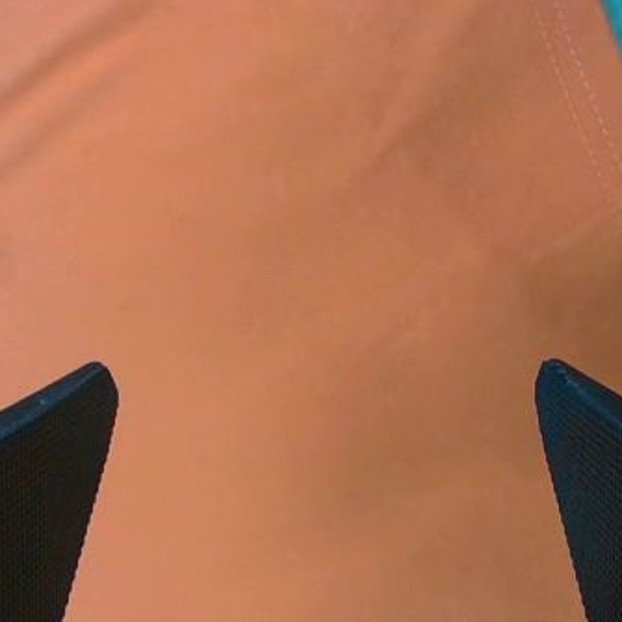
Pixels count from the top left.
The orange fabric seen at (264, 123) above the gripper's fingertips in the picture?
Yes
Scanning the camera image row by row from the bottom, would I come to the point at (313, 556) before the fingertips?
Yes
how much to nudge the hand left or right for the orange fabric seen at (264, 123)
0.9 inches to the left
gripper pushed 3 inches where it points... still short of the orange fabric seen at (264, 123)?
Yes
